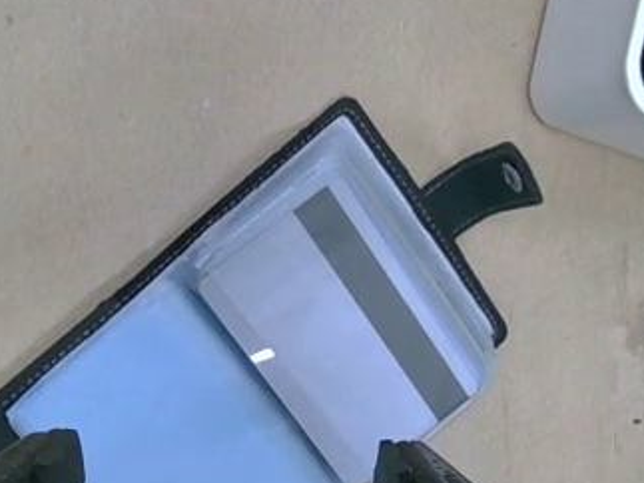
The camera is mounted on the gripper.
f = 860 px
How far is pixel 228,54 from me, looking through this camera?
26.9 cm
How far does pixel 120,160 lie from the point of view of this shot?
25.5 cm
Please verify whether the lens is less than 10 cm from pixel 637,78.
nope
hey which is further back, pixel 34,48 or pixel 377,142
pixel 377,142
